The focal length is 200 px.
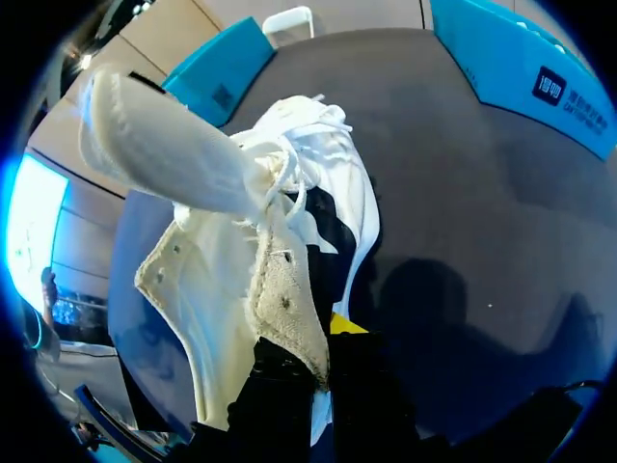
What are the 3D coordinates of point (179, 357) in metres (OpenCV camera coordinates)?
(-0.214, 0.180, 0.208)

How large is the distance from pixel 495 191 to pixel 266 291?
8.15 inches

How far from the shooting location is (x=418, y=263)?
150mm

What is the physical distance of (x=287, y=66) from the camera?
0.306 m

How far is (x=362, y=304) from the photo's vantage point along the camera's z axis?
0.157m

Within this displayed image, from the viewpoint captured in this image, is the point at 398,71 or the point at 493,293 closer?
the point at 493,293

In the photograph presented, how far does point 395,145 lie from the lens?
0.184 meters

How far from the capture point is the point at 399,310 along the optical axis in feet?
0.479

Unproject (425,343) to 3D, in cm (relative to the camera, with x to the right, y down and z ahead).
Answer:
(8.2, 8.5, 13.1)

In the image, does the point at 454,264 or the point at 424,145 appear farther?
the point at 424,145

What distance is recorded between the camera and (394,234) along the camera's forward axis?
163mm

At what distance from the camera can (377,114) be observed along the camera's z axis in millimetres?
201

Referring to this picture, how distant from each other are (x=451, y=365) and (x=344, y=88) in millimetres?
344

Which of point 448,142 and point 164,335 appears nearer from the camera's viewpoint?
point 448,142

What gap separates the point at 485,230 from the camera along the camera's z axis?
0.136 meters

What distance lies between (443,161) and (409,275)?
116 mm

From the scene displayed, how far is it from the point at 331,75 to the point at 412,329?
35.4cm
